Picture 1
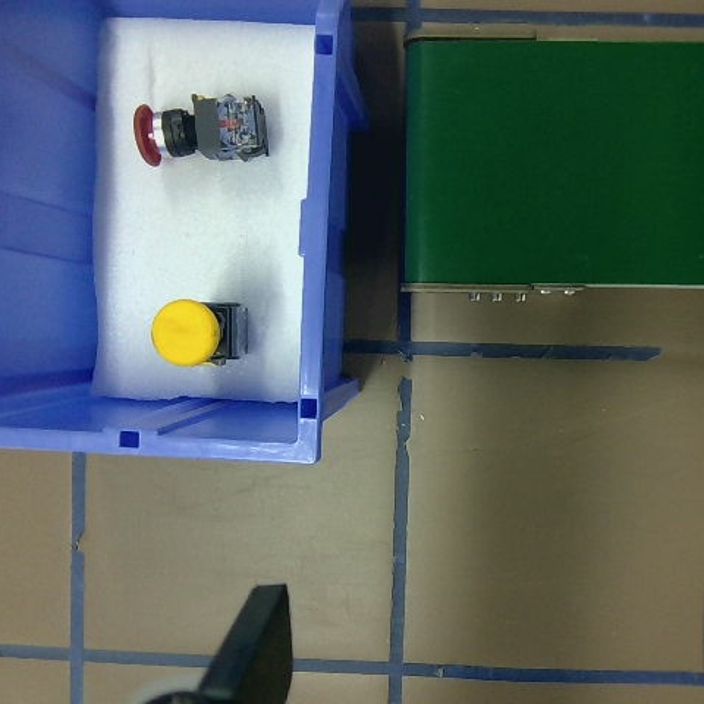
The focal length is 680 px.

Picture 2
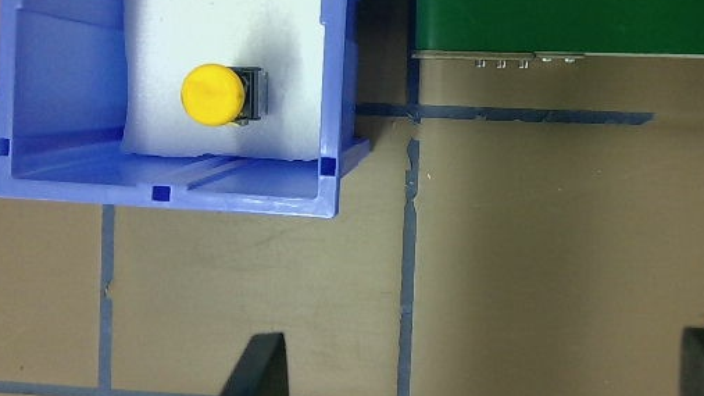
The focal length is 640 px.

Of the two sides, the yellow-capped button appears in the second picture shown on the left.
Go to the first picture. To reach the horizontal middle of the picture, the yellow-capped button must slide right.
